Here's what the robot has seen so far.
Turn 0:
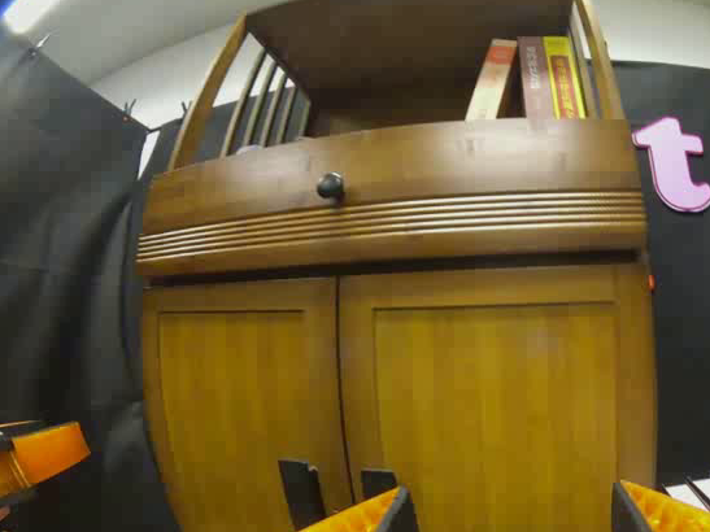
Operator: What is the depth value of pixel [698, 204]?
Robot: Roughly 751 mm.
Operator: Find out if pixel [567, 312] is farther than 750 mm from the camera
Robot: No
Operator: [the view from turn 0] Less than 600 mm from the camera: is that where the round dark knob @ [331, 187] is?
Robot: Yes
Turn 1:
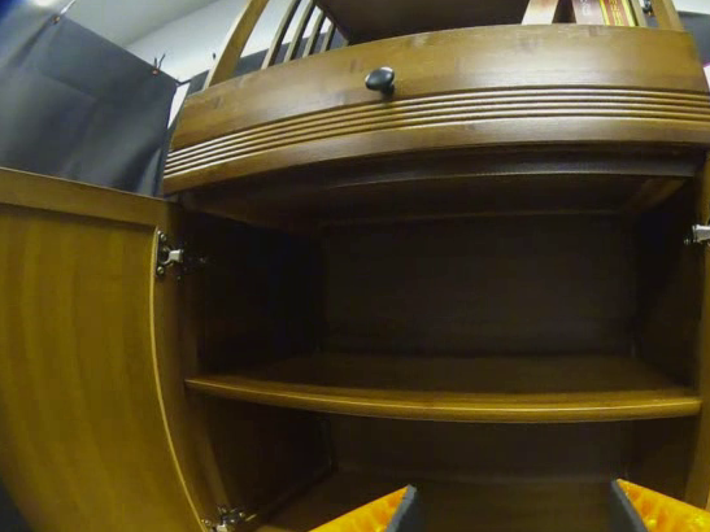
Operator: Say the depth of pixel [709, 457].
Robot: 203 mm.
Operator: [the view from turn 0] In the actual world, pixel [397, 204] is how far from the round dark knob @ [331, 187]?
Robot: Around 67 mm, point to point.
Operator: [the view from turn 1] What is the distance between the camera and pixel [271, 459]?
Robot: 614 mm from the camera.
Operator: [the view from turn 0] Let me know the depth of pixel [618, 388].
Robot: That's 279 mm.
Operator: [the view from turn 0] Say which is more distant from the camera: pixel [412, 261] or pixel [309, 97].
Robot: Pixel [309, 97], I'd say.
